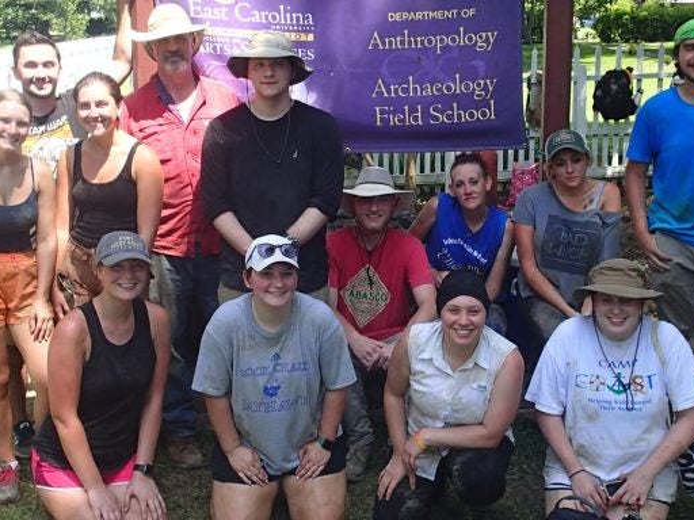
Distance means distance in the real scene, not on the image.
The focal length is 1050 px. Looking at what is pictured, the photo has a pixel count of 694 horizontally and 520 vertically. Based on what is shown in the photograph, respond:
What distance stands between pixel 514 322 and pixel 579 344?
1.28m

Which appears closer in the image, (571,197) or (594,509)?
(594,509)

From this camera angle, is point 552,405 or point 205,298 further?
point 205,298

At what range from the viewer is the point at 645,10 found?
3632 centimetres

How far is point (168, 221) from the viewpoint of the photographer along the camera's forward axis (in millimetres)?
4875

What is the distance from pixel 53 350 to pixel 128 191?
86 cm

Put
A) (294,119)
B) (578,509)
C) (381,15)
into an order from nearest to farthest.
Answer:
(578,509)
(294,119)
(381,15)

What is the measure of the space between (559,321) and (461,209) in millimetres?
750

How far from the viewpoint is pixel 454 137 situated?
19.0 ft

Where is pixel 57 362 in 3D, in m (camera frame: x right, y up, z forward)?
(-1.11, -0.39, 3.99)

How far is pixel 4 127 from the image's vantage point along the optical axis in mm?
4286

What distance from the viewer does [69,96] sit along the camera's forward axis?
5071 mm

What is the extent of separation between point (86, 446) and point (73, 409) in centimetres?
15

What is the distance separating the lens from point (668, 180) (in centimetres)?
493

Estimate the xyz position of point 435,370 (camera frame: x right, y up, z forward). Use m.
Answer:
(0.35, -0.44, 4.20)

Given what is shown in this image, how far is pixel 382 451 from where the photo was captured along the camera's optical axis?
5138 millimetres

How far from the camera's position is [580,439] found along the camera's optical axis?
13.3 feet

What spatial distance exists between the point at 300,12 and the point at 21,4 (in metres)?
40.3

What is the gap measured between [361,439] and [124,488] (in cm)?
120

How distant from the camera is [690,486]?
13.8ft

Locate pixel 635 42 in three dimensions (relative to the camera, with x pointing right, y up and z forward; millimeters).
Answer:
(9332, 7058, 34599)

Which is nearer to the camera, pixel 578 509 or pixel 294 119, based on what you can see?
pixel 578 509

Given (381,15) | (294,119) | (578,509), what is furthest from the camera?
(381,15)
